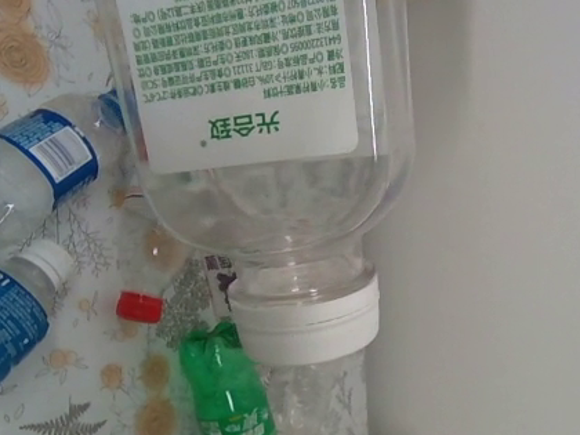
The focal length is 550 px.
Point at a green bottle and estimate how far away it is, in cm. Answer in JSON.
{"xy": [234, 414], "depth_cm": 44.5}
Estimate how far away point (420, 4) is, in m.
0.805
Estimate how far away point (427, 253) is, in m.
0.754
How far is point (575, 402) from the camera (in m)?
0.637
